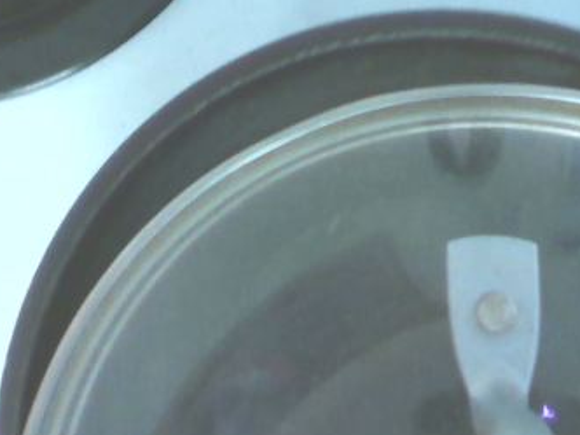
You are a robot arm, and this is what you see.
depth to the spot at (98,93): 296 millimeters
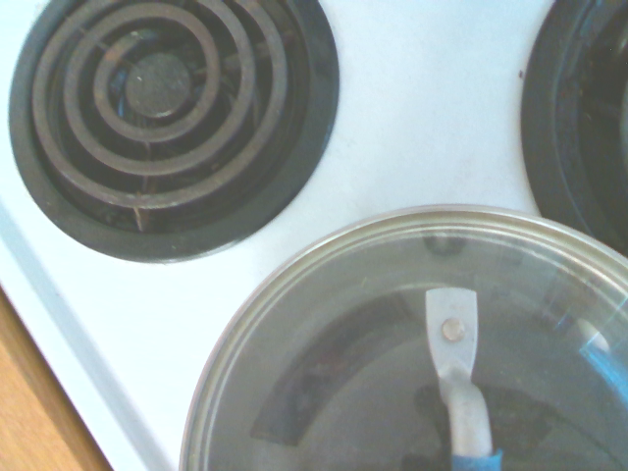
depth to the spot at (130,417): 296 millimeters
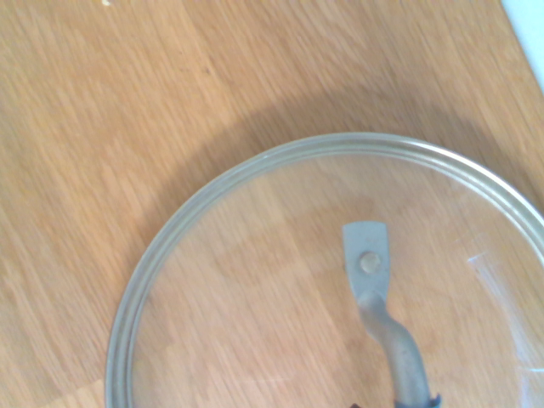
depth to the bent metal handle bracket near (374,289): 182 millimeters
